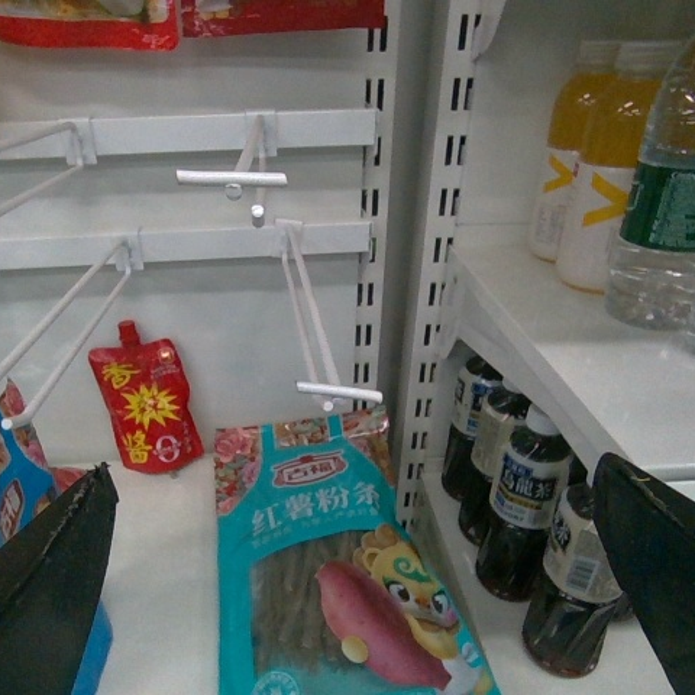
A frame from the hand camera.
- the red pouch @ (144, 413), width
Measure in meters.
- Approximately 0.093 m.
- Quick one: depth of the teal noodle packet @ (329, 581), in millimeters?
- It's about 466 mm away.
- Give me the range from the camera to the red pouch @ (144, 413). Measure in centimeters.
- Somewhere near 62.7 cm.
